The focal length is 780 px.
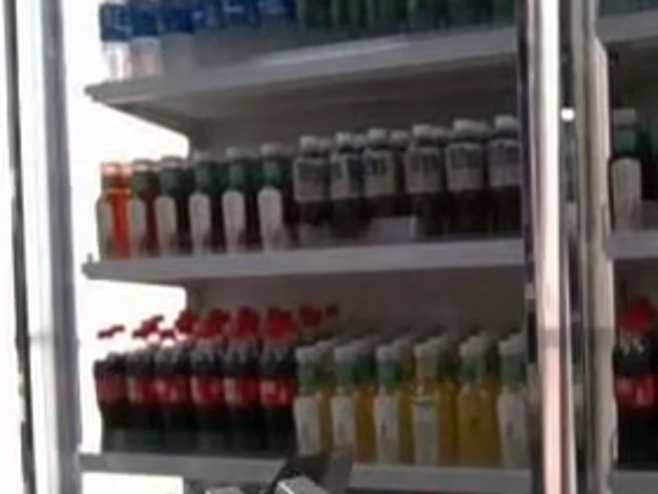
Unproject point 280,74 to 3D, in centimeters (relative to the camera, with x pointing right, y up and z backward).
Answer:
(-7.6, 30.0, -142.8)

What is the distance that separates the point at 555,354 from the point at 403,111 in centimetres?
73.2

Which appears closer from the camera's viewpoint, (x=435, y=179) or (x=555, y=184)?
(x=555, y=184)

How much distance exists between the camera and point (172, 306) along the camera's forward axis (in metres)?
2.10

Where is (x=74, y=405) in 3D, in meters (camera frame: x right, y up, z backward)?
(-0.712, -0.460, -2.407)

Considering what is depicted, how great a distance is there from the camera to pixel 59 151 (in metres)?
2.46

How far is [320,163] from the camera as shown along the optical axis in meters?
1.39

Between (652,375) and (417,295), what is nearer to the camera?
(652,375)

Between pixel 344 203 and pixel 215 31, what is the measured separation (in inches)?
17.22

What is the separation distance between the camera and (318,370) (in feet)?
4.44

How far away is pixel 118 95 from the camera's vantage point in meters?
1.63

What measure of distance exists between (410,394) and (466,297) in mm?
375

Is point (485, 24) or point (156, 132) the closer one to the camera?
point (485, 24)

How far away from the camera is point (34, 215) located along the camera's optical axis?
8.199ft

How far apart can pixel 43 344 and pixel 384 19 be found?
1.57m

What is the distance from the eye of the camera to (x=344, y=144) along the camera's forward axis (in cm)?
137.9

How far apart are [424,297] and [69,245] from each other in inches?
48.87

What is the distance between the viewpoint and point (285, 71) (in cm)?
142.3

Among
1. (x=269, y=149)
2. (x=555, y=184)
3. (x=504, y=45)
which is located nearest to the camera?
(x=555, y=184)

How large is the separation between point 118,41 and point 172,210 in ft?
1.23

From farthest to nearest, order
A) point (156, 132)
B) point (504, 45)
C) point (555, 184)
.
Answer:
point (156, 132)
point (504, 45)
point (555, 184)

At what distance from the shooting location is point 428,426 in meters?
1.24

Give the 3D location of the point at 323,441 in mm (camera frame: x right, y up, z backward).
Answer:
(-6, -327, -1330)
